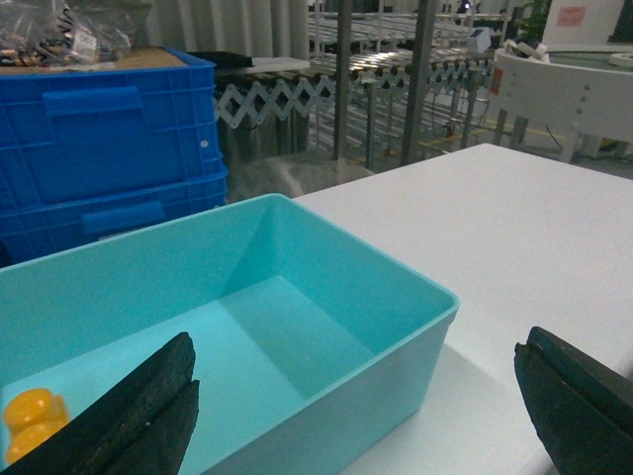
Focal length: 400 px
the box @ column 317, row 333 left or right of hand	Left
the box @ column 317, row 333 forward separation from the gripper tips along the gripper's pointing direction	20.9cm
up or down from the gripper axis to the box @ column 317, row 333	Down
